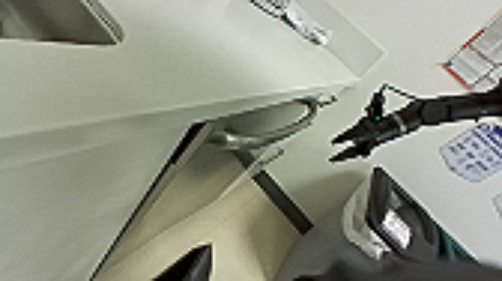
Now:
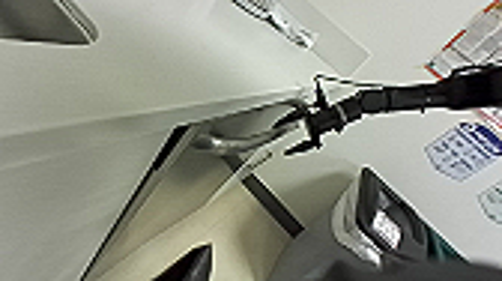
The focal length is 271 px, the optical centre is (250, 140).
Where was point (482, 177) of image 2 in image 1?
[497, 180]
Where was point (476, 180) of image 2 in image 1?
[491, 183]
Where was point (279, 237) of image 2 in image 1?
[288, 234]
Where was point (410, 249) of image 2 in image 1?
[420, 249]
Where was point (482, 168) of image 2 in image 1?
[497, 171]
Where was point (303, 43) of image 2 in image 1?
[316, 40]
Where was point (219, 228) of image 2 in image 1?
[229, 223]
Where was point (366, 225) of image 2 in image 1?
[375, 224]
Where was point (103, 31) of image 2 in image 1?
[128, 31]
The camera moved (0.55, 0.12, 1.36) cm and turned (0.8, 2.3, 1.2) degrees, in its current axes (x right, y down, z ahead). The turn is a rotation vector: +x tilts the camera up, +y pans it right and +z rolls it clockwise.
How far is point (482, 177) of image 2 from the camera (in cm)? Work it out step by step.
Same point in image 1: (497, 180)
Lens distortion: small
Corrected for the turn = (497, 180) rotated by (-0.8, -2.3, -1.2) degrees = (479, 178)
Disparity in x = 479 − 482 = -3 px, too small to triangulate
Estimated depth ≈ 118.1 cm
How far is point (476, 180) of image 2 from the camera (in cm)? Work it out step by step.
Same point in image 1: (491, 183)
Lens distortion: small
Corrected for the turn = (491, 183) rotated by (-0.8, -2.3, -1.2) degrees = (474, 181)
Disparity in x = 474 − 476 = -2 px, too small to triangulate
Estimated depth ≈ 119.2 cm
